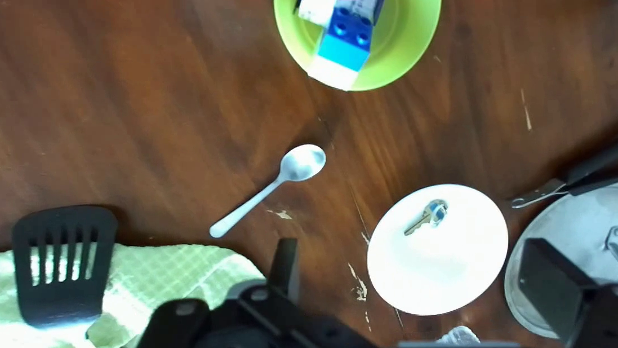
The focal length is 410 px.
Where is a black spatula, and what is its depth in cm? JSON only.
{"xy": [63, 302], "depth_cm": 34.4}
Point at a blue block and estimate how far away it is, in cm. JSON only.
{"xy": [351, 27], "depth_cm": 27.8}
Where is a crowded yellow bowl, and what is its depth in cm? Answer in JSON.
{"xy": [407, 51], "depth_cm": 32.2}
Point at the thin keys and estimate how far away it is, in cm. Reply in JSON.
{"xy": [432, 214], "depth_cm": 39.6}
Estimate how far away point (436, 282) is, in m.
0.42
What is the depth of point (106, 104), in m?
0.34
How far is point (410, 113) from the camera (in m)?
0.37
